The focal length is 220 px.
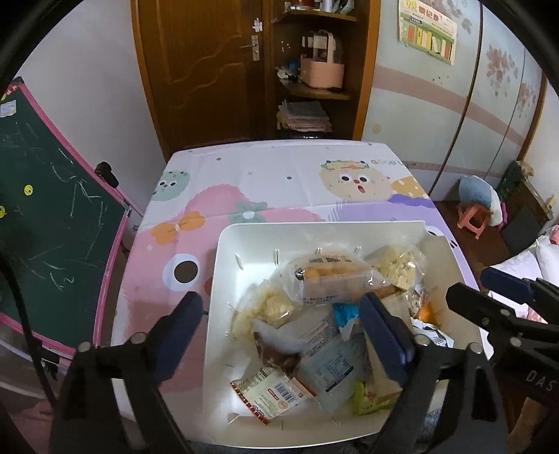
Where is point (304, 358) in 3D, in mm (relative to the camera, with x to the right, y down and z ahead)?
(29, 132, 205)

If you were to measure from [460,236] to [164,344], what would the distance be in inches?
70.90

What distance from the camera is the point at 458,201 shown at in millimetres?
1407

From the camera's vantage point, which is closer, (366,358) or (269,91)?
(366,358)

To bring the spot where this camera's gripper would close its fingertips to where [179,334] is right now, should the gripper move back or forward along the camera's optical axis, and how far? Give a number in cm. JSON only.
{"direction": "back", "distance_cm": 5.0}

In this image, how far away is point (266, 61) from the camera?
1.043m

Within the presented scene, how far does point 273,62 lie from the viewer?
1054 mm

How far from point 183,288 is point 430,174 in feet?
5.139

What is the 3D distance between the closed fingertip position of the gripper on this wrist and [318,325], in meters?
0.130

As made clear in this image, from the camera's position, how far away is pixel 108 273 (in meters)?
0.454

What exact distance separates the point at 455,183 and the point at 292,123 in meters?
1.357

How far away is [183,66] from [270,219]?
138.6 centimetres

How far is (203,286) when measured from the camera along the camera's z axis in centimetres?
30.0

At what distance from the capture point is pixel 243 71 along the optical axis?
1093mm

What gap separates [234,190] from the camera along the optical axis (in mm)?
430

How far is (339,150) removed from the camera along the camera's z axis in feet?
1.754

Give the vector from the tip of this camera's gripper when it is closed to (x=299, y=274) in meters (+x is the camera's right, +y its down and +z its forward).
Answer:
(0.024, 0.007, 0.105)

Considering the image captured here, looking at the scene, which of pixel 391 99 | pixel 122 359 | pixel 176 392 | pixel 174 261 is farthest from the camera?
pixel 391 99

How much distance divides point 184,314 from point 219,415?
0.156 meters

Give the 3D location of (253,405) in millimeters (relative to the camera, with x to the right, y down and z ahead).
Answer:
(-28, 193, 188)

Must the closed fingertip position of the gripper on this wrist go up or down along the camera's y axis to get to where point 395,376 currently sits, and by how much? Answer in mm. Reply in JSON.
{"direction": "down", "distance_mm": 19}

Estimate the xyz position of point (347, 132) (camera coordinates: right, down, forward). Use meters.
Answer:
(0.352, -0.533, 0.963)

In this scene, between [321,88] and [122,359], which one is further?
[321,88]

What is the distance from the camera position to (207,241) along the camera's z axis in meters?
0.352

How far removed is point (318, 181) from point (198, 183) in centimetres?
26.7

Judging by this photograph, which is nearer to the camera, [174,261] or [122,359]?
[122,359]

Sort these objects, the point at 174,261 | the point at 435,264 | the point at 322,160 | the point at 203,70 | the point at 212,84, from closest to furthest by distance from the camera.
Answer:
the point at 435,264, the point at 174,261, the point at 322,160, the point at 203,70, the point at 212,84
